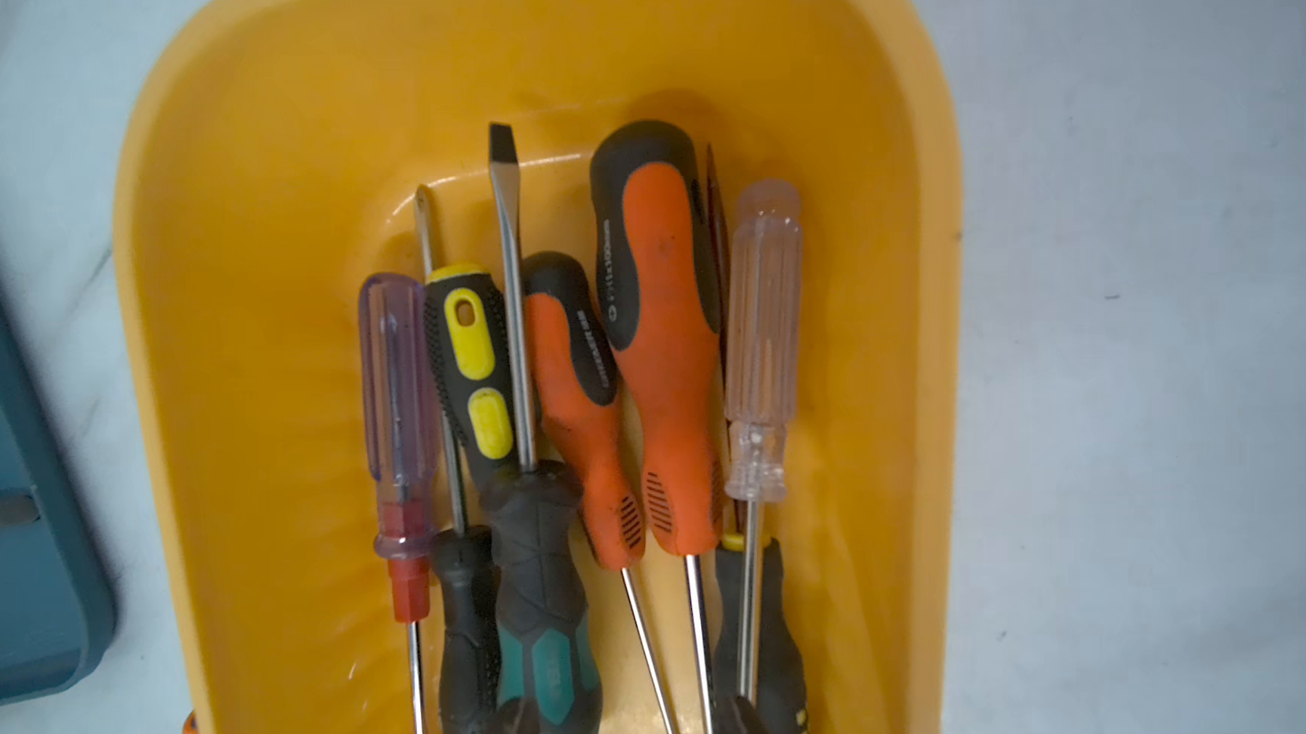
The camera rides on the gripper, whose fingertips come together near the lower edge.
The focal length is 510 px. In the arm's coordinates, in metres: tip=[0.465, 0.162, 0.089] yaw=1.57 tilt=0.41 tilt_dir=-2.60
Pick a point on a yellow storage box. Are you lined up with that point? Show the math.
Yellow storage box: pixel (325, 97)
Where the gripper would land: (673, 585)
Gap right in the image ≈ -0.078 m
Gap up in the image ≈ 0.121 m
Image right, in the arm's axes = (cos(yaw), sin(yaw)) = (cos(1.57), sin(1.57)) = (0.001, 1.000)
Image up, in the arm's axes = (-sin(yaw), cos(yaw)) = (-1.000, 0.001)
Move = gap right × image right + gap up × image up = -0.078 × (0.001, 1.000) + 0.121 × (-1.000, 0.001) = (-0.121, -0.078) m
Goal = tip + move = (0.465, 0.162) + (-0.121, -0.078) = (0.344, 0.084) m
Distance to move = √((-0.121)² + (-0.078)²) = 0.144 m
Lined up (within 0.02 m)? 0.144 ≥ 0.02, so no
